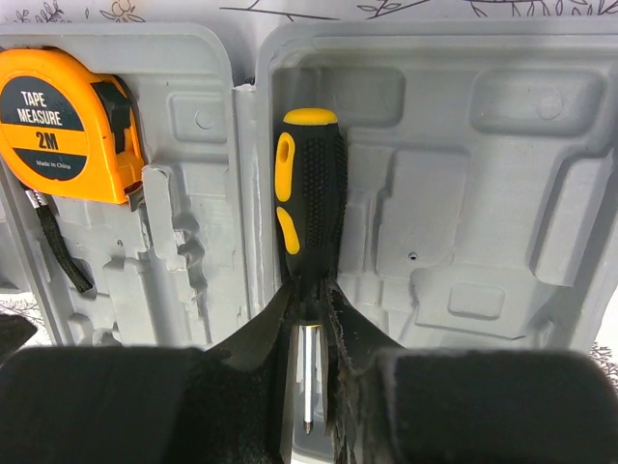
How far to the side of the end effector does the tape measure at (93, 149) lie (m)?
left 0.080 meters

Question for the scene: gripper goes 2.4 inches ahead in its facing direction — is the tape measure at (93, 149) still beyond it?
no

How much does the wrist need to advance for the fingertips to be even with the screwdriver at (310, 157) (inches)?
~0.6 inches

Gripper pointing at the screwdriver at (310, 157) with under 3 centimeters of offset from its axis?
no

